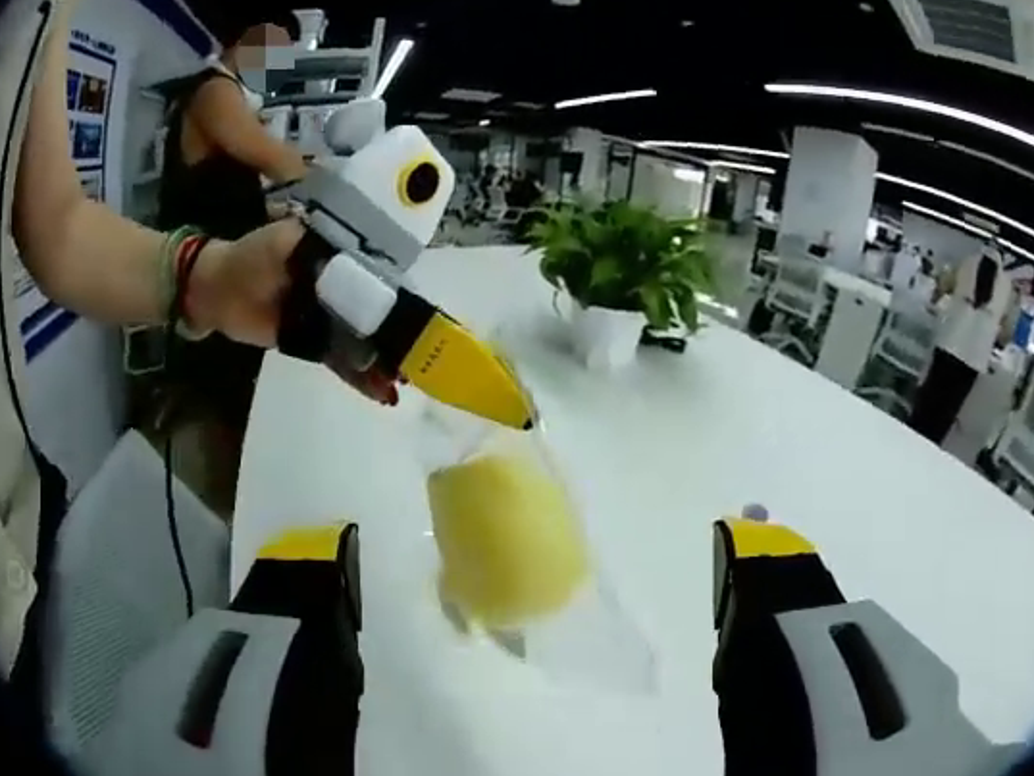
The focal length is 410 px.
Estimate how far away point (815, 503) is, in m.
0.447
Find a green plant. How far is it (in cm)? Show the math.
Pixel: (624, 258)
Edges: (607, 307), (635, 204)
Apparent span = √((635 - 607)² + (307 - 204)²) = 107 px
Actual span ≈ 18.9 cm
Depth = focal length · actual span / apparent span = 410 · 18.9 / 107 = 72.4 cm
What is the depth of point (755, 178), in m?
4.830
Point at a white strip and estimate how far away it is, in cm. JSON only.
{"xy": [407, 43], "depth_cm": 321.0}
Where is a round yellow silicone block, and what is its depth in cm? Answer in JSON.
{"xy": [509, 538], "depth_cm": 14.7}
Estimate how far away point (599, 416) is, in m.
0.639
